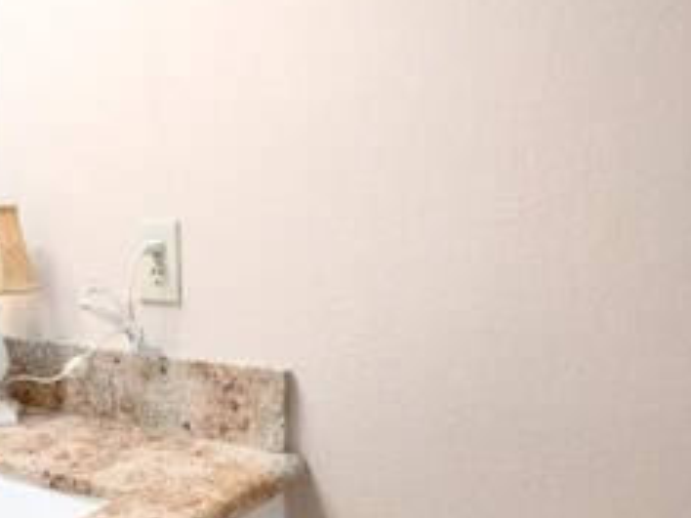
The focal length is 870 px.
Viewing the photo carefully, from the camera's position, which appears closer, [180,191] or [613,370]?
[613,370]

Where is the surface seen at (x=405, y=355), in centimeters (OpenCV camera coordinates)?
(7, 12, 111)

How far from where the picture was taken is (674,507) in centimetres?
102

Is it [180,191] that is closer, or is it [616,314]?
[616,314]

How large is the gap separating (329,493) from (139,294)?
0.38 m

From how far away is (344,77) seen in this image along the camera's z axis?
3.60 feet

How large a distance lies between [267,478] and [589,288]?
0.44 m

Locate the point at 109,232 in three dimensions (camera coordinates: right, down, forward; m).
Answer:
(-0.36, -0.04, 1.26)

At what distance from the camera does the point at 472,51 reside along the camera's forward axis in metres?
1.04

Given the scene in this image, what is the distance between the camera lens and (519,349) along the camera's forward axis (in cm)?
106

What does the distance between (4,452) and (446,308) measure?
24.1 inches

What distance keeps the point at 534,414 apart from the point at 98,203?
670mm

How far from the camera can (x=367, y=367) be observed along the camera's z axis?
44.4 inches

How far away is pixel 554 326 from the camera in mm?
1039

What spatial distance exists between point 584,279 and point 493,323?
0.11m

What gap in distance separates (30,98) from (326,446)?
0.70 metres

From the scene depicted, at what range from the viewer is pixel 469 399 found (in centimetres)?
109

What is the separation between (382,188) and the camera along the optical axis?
1.09m

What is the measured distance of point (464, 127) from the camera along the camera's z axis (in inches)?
41.4

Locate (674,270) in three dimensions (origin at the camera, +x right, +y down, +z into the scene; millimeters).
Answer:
(339, 8, 990)
